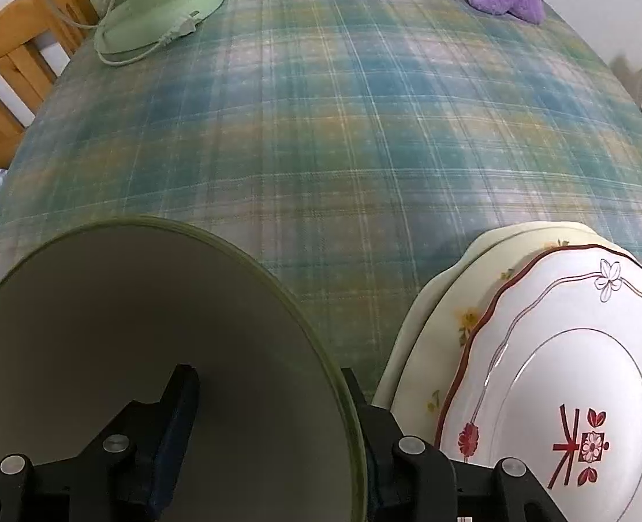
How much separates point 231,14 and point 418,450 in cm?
42.2

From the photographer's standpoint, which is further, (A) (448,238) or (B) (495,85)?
(B) (495,85)

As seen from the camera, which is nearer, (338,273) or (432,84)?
(338,273)

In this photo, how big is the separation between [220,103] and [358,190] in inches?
5.19

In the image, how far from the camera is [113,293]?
0.302 ft

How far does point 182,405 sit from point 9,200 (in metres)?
0.29

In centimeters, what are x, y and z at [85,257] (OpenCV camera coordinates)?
(-6.5, -0.2, 8.4)

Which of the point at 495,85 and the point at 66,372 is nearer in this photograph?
the point at 66,372

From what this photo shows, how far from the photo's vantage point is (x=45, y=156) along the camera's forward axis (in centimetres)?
24.0

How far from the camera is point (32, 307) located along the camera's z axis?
0.274 ft

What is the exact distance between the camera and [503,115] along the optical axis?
9.50 inches

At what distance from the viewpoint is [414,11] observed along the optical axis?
0.32 metres

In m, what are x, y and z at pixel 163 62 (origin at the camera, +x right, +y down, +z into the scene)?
(-0.145, -0.199, 0.284)

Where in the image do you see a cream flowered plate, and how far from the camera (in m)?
[450, 329], 0.130 m

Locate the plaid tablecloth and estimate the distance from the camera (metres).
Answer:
(353, 121), 0.234 metres

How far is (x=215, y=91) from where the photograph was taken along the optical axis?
0.838ft

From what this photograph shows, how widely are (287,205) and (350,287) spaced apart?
6.1cm

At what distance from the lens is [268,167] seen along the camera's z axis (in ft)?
0.71

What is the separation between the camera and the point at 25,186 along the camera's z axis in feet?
0.74
